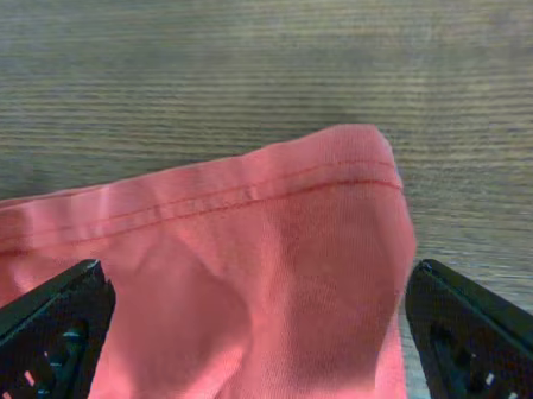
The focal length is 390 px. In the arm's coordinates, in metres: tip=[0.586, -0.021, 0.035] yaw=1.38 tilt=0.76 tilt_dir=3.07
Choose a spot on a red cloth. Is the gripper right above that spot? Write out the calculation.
Red cloth: at (252, 245)
Going straight down, the gripper lands at: (269, 322)
Offset right in the picture ≈ -0.006 m
Offset up in the picture ≈ 0.025 m
Picture right, in the arm's axes = (cos(yaw), sin(yaw)) = (cos(1.38), sin(1.38)) = (0.190, 0.982)
Picture up, in the arm's axes = (-sin(yaw), cos(yaw)) = (-0.982, 0.190)
Move = offset right × picture right + offset up × picture up = -0.006 × (0.190, 0.982) + 0.025 × (-0.982, 0.190) = (-0.026, -0.001) m
Goal = tip + move = (0.586, -0.021) + (-0.026, -0.001) = (0.560, -0.022) m
Length of the move = √((-0.026)² + (-0.001)²) = 0.026 m
Lined up (within 0.02 m)? 0.026 ≥ 0.02, so no
